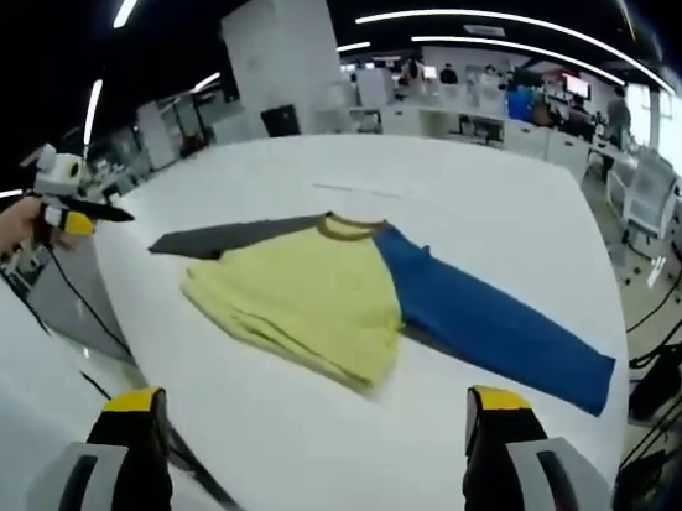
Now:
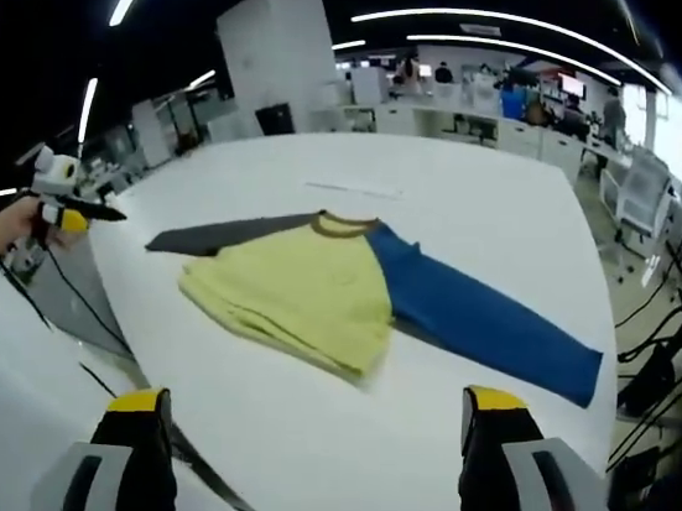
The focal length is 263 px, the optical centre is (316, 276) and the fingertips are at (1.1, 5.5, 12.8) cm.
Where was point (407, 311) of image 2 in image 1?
[418, 317]
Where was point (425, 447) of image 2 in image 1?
[431, 455]
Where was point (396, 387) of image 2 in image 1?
[406, 397]
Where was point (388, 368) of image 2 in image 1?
[398, 377]
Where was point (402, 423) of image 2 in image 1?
[411, 434]
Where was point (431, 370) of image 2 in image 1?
[441, 379]
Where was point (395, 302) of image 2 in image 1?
[405, 308]
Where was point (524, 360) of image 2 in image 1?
[538, 369]
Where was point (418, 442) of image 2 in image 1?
[427, 453]
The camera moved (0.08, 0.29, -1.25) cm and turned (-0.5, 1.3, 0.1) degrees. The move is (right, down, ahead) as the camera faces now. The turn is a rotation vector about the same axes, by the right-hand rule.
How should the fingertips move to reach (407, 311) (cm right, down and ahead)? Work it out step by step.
Same point in image 1: (418, 317)
Lens distortion: small
Without the rotation = (418, 317) rotated by (0.5, -1.3, -0.1) degrees = (411, 314)
Disparity in x = 411 − 407 = 4 px, too small to triangulate
Estimated depth ≈ 29.8 cm
Right of the camera ≈ 10.9 cm
Down from the camera ≈ 4.1 cm
From the fingertips = (right, down, depth) − fingertips = (10.9, 4.1, 29.8) − (1.1, 5.5, 12.8) = (9.8, -1.4, 17.0) cm
Between the fingers? no
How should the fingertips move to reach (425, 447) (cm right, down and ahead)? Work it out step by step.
Same point in image 1: (431, 455)
Lens distortion: too large to triangulate
Estimated depth ≈ 18.8 cm
Right of the camera ≈ 9.9 cm
Down from the camera ≈ 15.6 cm
From the fingertips = (right, down, depth) − fingertips = (9.9, 15.6, 18.8) − (1.1, 5.5, 12.8) = (8.8, 10.1, 6.0) cm
Between the fingers? no
